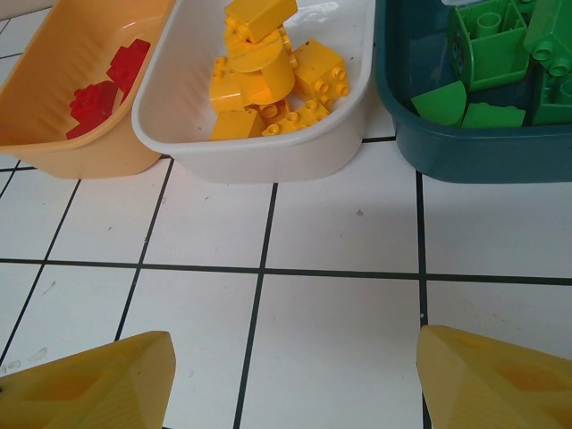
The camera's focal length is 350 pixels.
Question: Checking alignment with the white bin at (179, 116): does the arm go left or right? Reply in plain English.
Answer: left

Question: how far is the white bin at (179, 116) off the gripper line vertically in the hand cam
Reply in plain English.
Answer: Target offset 0.8 inches up.

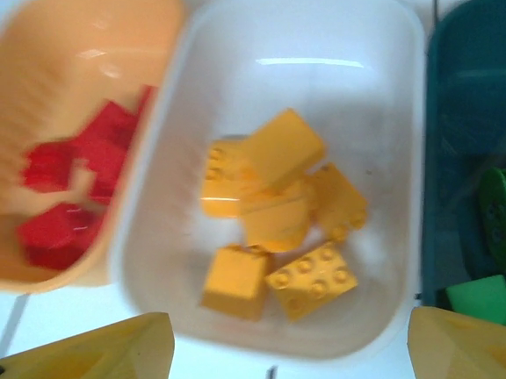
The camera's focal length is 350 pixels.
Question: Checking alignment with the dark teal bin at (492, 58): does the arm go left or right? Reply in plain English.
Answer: right

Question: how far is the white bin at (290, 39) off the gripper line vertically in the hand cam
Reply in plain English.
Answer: Target offset 2.5 inches up.

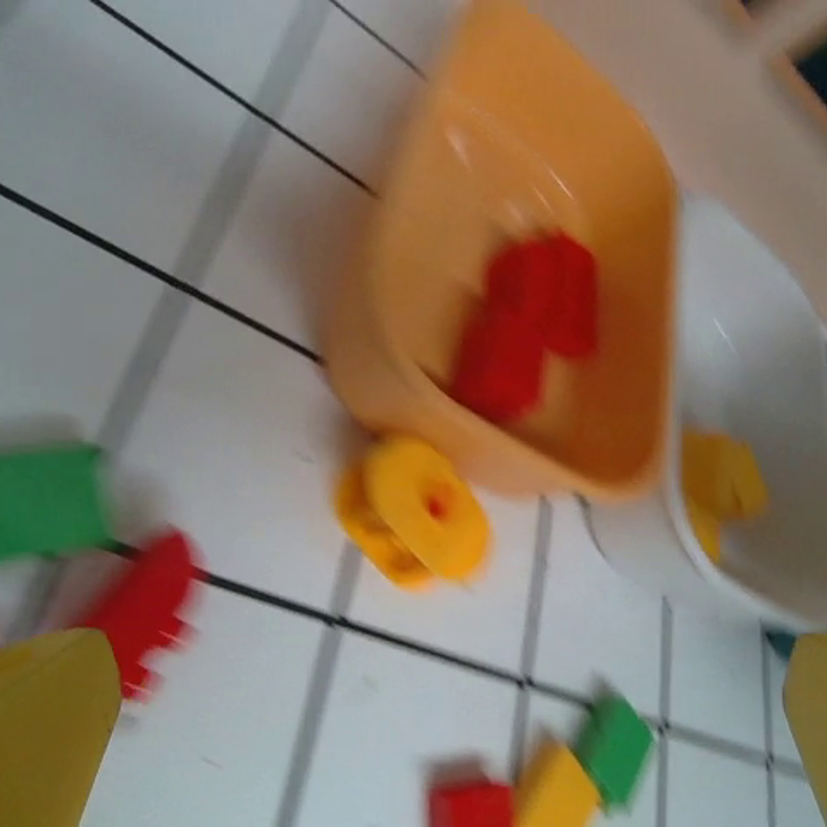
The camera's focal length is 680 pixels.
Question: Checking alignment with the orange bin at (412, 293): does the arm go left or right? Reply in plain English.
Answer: left

